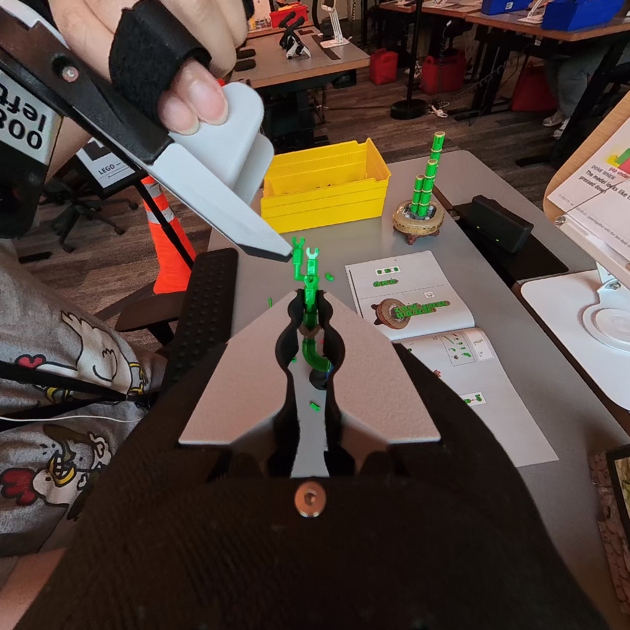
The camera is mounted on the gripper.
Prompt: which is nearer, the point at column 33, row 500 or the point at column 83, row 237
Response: The point at column 33, row 500.

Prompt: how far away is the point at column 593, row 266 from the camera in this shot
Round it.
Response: 46 cm.

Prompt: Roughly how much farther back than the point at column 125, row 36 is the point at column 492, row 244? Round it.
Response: 43 cm.

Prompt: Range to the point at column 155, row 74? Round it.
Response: 10 cm.

